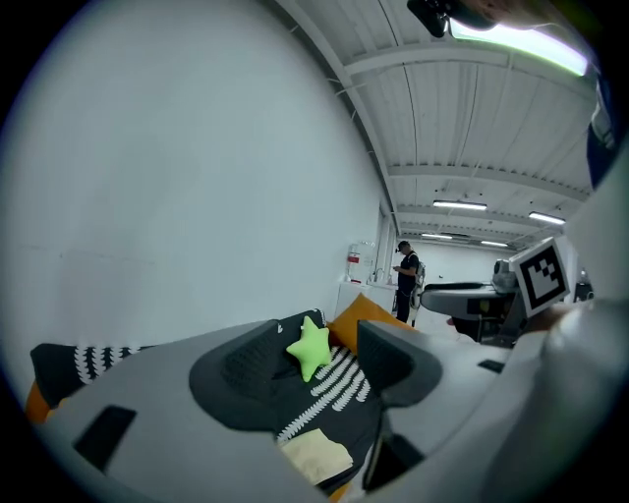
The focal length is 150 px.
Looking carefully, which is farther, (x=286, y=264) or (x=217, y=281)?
(x=286, y=264)

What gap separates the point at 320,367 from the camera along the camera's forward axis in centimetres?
74.9

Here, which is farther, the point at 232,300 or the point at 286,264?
the point at 286,264

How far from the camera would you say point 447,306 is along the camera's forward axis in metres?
0.146

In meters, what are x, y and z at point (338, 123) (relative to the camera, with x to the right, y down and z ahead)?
(0.205, -1.219, 1.157)

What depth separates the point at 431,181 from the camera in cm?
239.2

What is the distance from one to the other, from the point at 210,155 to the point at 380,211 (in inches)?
151.28

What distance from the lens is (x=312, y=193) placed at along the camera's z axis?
0.955 meters

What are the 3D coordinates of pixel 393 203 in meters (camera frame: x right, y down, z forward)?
(1.972, -1.200, 3.491)

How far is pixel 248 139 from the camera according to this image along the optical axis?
0.530 meters

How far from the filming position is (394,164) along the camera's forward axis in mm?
2303

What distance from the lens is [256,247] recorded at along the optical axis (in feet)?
2.144

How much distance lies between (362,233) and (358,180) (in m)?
0.683

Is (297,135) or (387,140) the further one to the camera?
(387,140)

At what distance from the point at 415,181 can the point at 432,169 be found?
607 mm

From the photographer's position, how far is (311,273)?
104.2 centimetres

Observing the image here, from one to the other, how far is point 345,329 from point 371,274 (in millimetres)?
1679
